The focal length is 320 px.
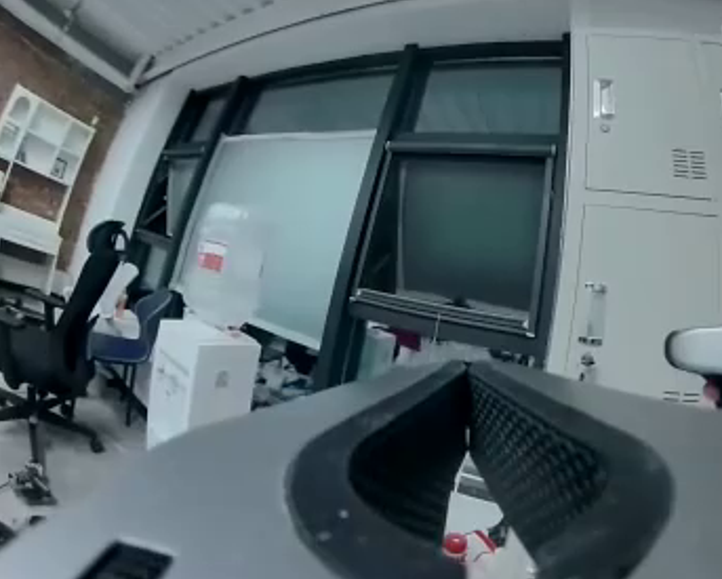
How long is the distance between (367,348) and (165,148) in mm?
2863

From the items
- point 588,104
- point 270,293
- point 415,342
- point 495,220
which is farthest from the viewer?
point 270,293

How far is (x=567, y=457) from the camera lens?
6.3 cm

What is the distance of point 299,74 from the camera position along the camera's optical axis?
2118mm

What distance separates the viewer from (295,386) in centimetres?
188.5

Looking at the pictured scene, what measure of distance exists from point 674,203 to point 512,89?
135.9 centimetres

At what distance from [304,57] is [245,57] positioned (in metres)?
0.580

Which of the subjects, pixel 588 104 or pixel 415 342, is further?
pixel 415 342

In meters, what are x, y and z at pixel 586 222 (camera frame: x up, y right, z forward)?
(0.105, 0.392, 0.457)

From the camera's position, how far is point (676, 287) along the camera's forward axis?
1.202 feet

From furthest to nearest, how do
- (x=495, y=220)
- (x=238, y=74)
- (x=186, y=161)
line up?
(x=186, y=161)
(x=238, y=74)
(x=495, y=220)

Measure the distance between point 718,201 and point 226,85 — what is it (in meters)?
3.498

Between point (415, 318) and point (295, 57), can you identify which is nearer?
point (415, 318)

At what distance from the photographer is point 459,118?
1.481 m

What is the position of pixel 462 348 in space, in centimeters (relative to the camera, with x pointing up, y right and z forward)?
(-26.7, 42.2, 134.9)

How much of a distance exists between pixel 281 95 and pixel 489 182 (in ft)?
6.185

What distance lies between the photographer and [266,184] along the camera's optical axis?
6.833 feet

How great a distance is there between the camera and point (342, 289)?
60.10 inches

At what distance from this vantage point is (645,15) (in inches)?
25.24

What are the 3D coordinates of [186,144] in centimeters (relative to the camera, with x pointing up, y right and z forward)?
(123.0, -168.6, 273.5)

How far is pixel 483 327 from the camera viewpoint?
121.0 cm

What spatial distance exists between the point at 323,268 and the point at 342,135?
0.802 meters

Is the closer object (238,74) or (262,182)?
(262,182)
